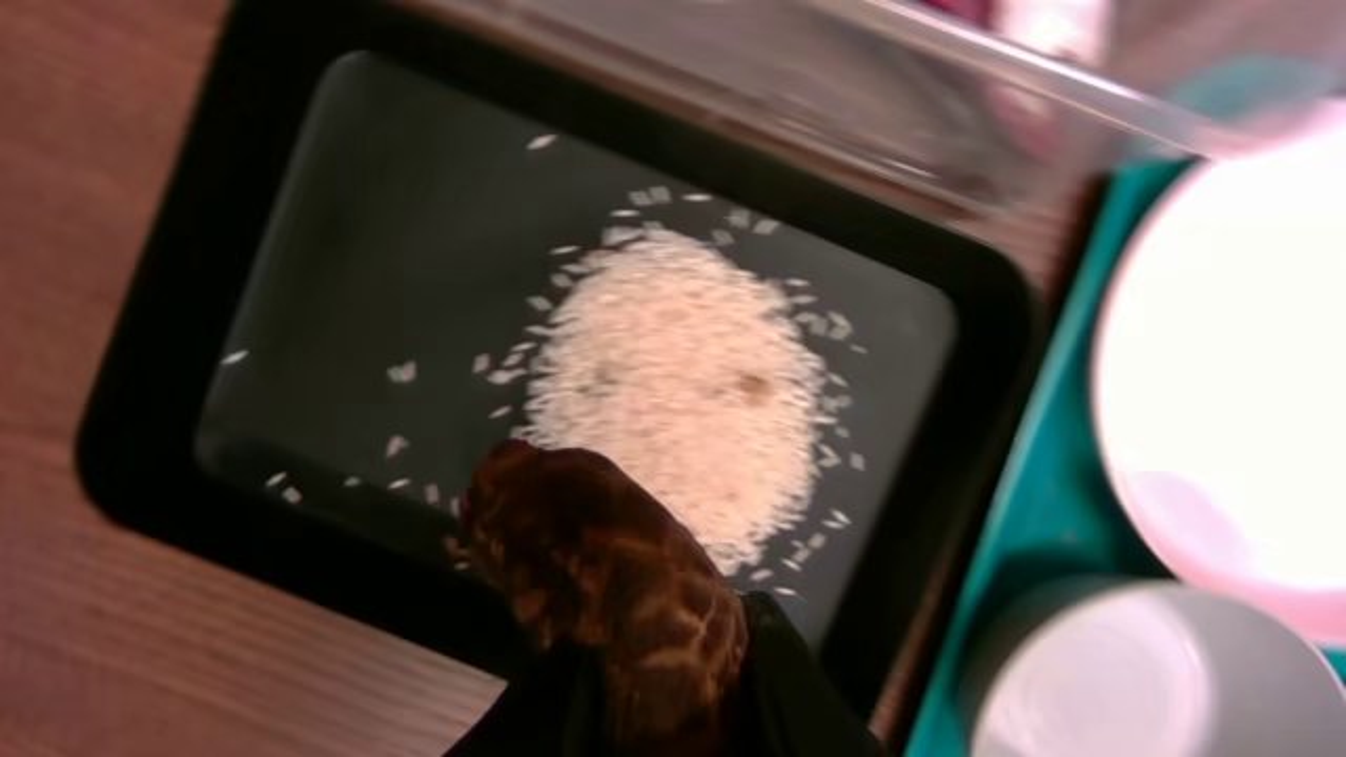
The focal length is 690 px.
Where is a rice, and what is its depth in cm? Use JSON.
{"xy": [680, 379], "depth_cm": 24.6}
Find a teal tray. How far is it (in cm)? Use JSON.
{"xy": [1058, 533], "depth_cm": 25.5}
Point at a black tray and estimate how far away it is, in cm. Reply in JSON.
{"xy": [352, 297], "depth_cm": 24.8}
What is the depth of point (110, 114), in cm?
24.6
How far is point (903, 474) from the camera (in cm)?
25.1
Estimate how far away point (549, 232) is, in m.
0.246
